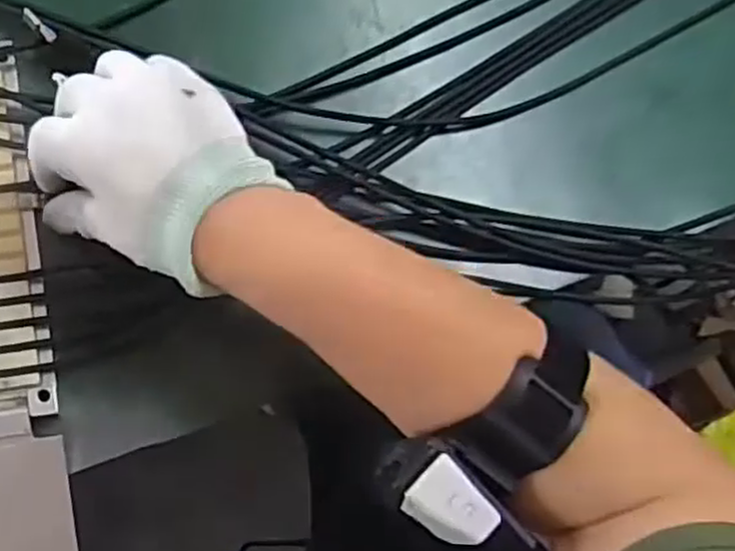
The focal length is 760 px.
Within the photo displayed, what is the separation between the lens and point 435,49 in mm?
470

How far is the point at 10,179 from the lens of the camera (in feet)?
1.209

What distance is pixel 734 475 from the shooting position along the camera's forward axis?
0.340m

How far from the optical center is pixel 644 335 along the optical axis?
4.398 ft

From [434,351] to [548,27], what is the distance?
0.242 metres

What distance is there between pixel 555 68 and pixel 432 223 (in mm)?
129

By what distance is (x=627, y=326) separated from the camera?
1.355 metres

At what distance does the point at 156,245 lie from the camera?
317 mm

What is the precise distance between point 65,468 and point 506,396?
20.3 cm

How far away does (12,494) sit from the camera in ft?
1.070

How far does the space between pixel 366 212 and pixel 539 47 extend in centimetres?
15.1

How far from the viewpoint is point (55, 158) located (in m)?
0.329

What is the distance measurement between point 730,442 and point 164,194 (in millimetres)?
535

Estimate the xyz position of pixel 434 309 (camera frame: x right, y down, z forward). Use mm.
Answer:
(25, 16, 346)

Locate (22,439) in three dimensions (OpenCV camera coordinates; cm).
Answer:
(-16.4, 7.9, 33.0)

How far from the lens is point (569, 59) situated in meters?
0.499

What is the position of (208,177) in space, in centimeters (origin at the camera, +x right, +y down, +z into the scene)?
(-6.8, -4.1, 31.8)
